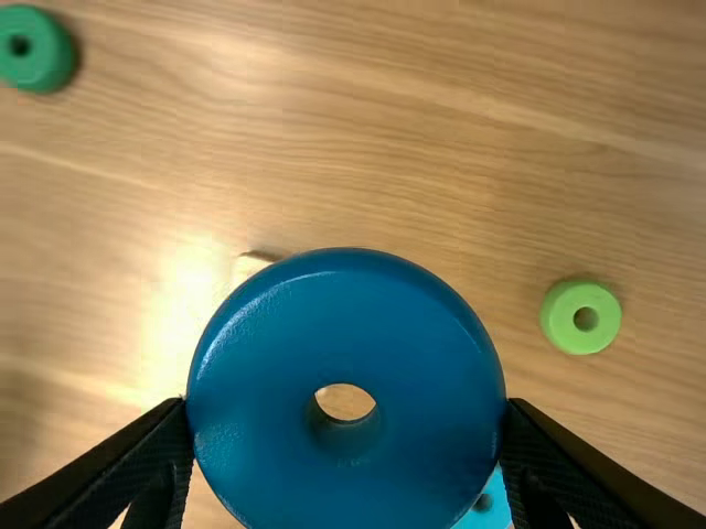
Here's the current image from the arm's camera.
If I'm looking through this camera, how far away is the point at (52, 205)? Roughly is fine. Its depth is about 0.32 m.
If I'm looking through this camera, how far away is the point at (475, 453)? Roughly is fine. Its depth is about 0.08 m.
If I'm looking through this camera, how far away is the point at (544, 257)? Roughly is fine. Its depth is about 0.31 m.
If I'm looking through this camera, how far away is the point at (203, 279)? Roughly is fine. Its depth is about 0.32 m.
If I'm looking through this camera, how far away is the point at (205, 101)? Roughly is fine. Its depth is about 0.31 m.
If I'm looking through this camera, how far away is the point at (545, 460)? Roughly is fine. Its depth is about 0.06 m.
